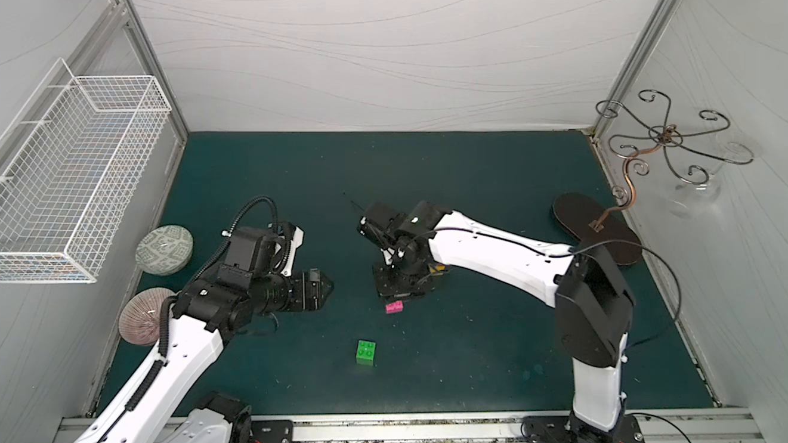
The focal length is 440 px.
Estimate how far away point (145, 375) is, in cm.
46.2
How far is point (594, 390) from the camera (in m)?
0.59
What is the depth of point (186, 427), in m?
0.60
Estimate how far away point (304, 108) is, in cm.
120.6
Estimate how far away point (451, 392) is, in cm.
81.1
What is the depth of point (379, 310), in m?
0.91
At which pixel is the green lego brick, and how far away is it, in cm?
(365, 352), 81.9 cm
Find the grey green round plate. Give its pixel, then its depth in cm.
(166, 250), 98.1 cm
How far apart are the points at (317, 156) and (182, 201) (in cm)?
35.8
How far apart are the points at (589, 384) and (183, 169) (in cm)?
103.7
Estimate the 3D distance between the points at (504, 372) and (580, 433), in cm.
17.8
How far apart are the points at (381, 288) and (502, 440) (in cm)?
34.3
